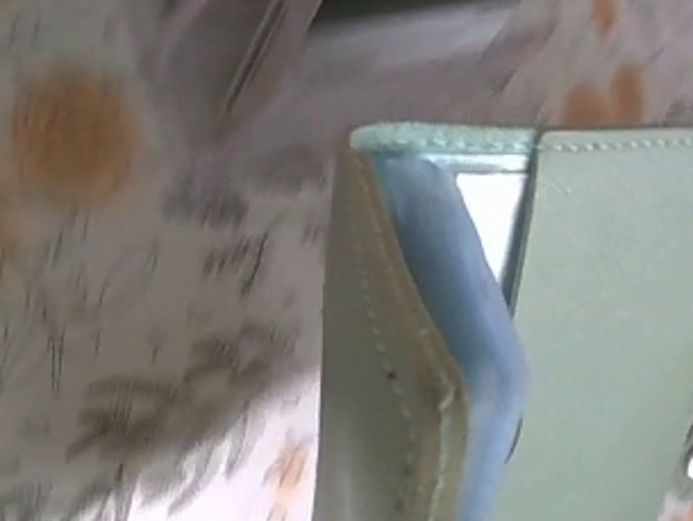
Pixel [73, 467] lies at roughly 7.4 inches from the camera.
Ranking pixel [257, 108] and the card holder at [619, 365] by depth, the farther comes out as pixel [257, 108].
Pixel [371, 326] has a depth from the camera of 3.4 inches.
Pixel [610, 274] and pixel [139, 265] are 4.2 inches apart.
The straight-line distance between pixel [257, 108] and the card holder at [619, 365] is 4.2 inches.
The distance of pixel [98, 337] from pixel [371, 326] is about 4.8 inches.
